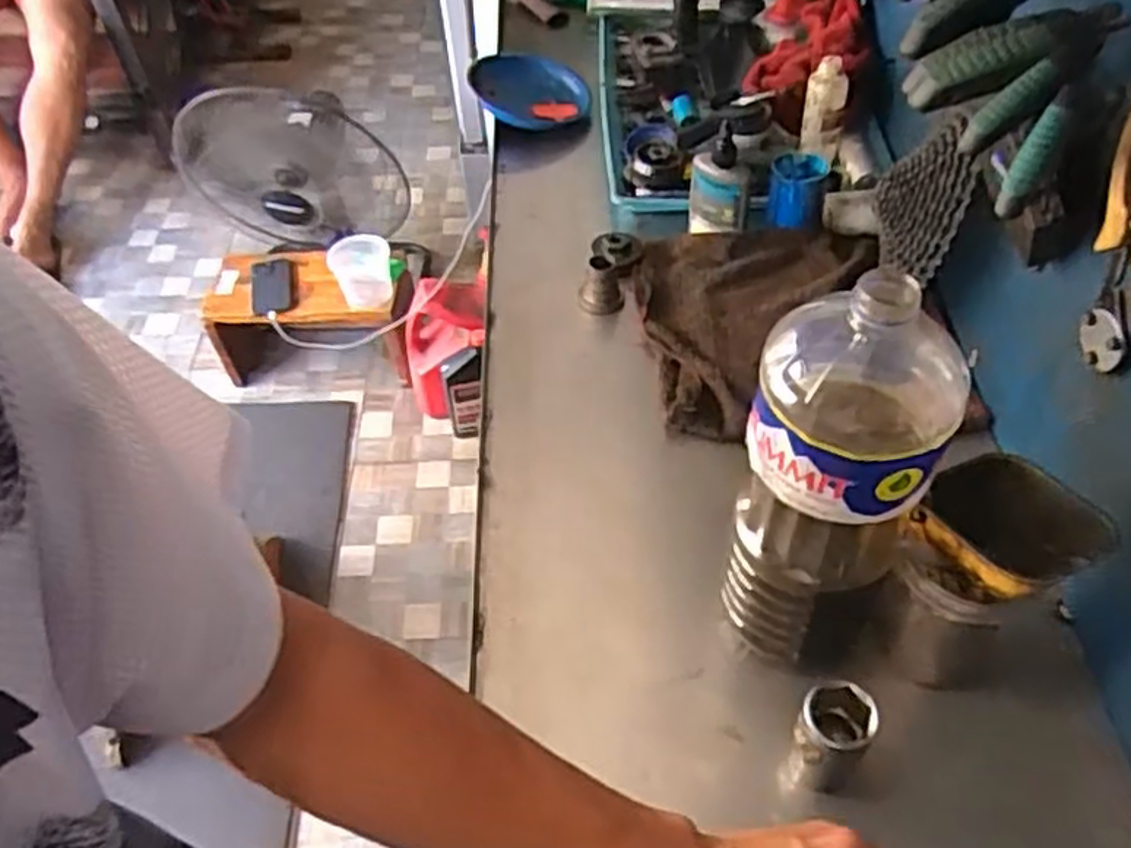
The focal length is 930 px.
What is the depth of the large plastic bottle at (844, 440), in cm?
54.9
